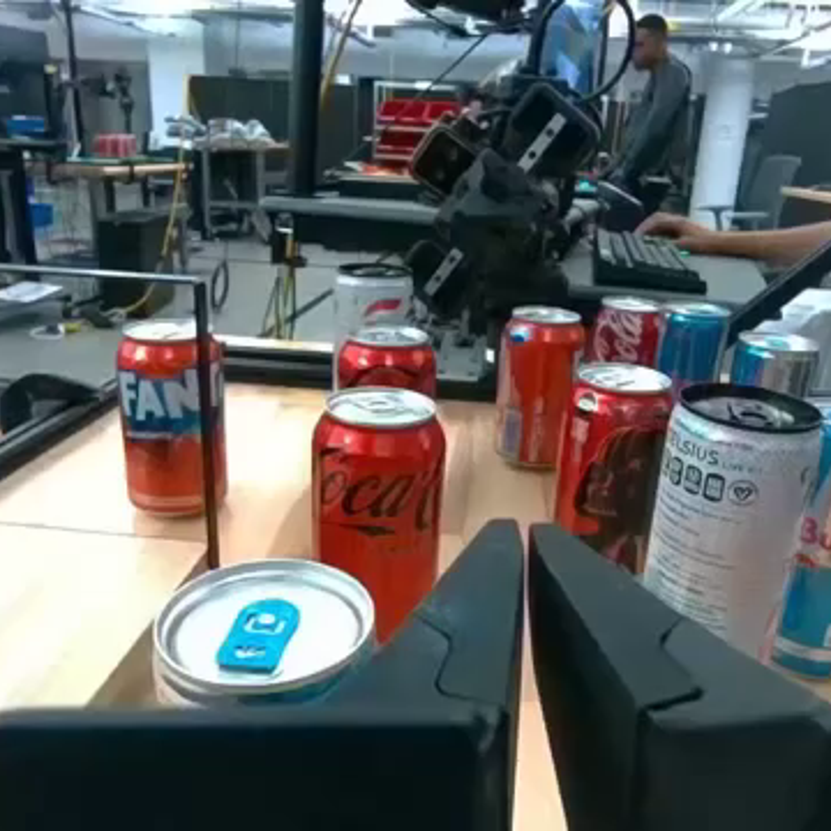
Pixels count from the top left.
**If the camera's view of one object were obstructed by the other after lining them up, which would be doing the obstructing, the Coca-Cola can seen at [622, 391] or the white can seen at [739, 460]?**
the white can

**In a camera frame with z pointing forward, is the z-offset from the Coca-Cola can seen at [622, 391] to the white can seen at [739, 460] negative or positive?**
negative

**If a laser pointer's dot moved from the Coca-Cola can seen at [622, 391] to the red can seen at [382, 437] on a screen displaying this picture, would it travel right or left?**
left

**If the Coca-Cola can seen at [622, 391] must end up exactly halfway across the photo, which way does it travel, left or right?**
left

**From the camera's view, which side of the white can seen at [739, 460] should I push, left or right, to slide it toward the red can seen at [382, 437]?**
right

